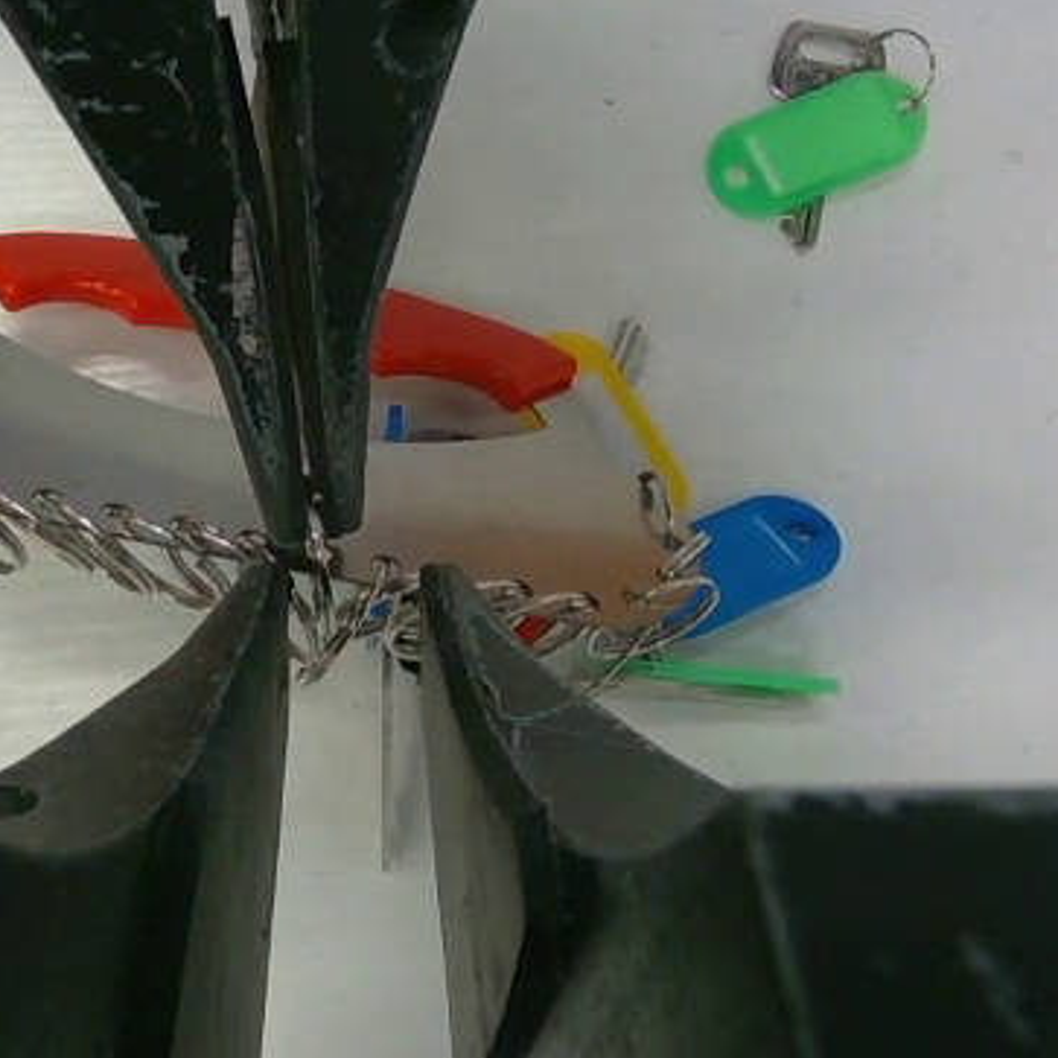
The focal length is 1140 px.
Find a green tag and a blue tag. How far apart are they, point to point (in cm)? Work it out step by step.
Green tag: at (846, 132), depth ≈ 23.8 cm
Blue tag: at (773, 546), depth ≈ 21.7 cm
Gap across the image ≈ 8.8 cm
Depth gap = 23.8 - 21.7 = 2.1 cm
Total distance = √(gap across the image² + depth gap²) = √(8.8² + 2.1²) = 9.0 cm
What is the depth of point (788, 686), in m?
0.219
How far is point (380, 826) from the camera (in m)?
0.214
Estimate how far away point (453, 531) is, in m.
0.177
